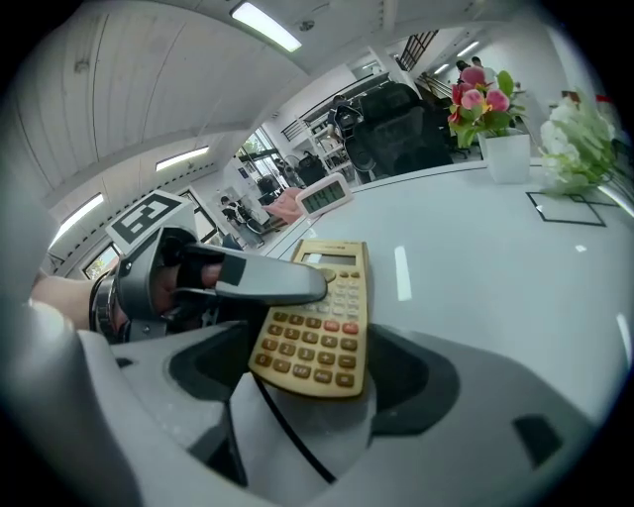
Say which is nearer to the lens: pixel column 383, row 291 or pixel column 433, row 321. pixel column 433, row 321
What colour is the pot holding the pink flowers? White
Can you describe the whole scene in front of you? A gold calculator is in front of my gripper at a glossy white table, with a small digital display and potted flowers further back. Behind the table is a bright office-like room with a black chair, shelves and ceiling lights.
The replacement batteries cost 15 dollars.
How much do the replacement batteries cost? 15 dollars
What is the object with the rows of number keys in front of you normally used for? Doing arithmetic
